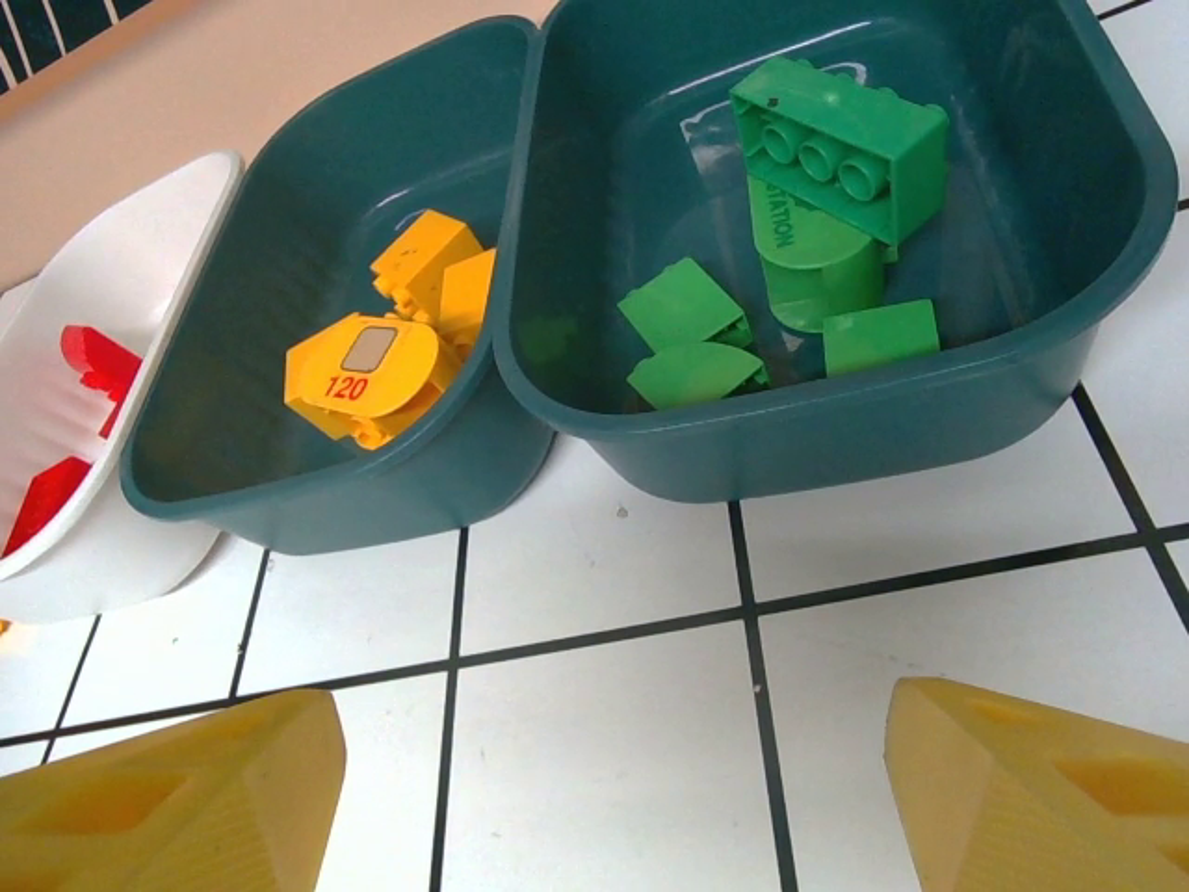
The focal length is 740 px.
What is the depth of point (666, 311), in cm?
25.5
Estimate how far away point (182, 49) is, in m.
0.464
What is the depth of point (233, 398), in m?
0.314
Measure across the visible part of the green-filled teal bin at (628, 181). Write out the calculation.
True size ≈ 16.2 cm
Edge pixels: (506, 250), (1160, 250)
Apparent size = 1160 - 506 = 654 px
